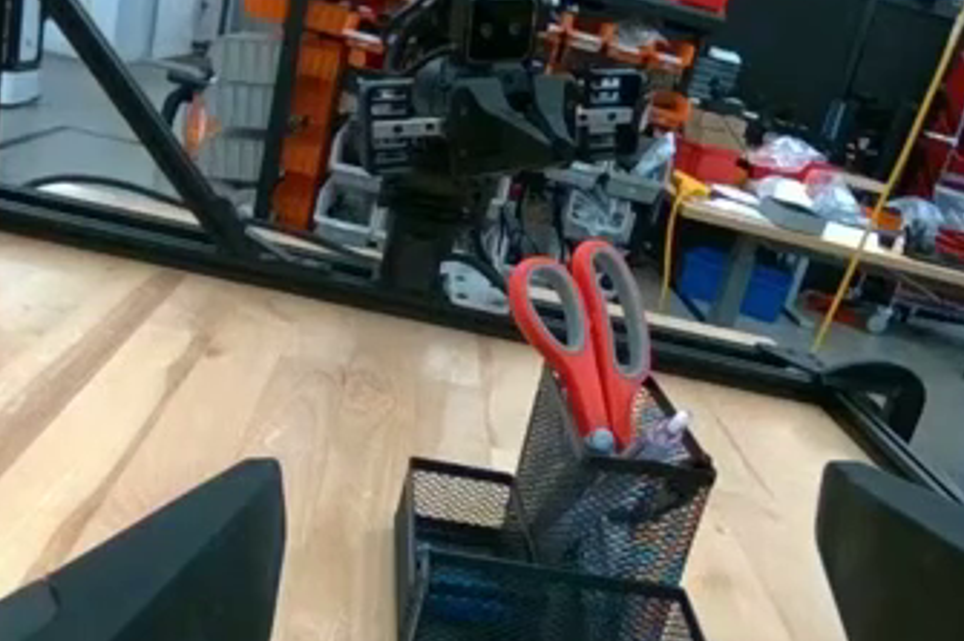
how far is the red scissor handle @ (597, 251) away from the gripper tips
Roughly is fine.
32 centimeters
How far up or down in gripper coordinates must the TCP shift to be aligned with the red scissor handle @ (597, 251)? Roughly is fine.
5 centimeters down
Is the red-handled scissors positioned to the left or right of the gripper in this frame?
right
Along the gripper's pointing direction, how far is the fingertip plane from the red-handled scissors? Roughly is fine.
27 centimeters
